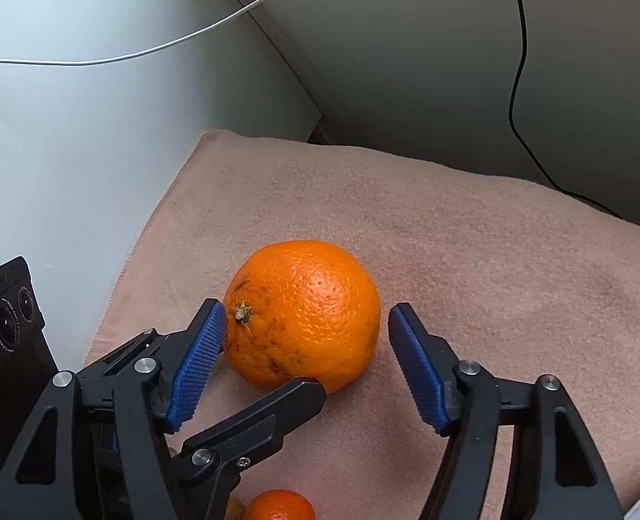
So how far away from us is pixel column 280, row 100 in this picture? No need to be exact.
326mm.

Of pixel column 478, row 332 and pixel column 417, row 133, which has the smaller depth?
Pixel column 478, row 332.

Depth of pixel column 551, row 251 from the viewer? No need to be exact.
109mm.

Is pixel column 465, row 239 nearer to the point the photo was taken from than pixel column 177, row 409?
No.

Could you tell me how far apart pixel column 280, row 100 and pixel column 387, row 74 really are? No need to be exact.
138mm.

